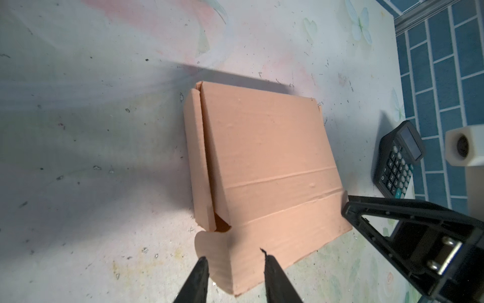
The side offset from the fingertips to the box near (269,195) works out to 28 mm right.
Measured in the wrist cam image, the box's vertical distance from the end effector's aim line is 8 mm up.
The forward distance from the fingertips along the gripper's axis to the box is 48 mm.
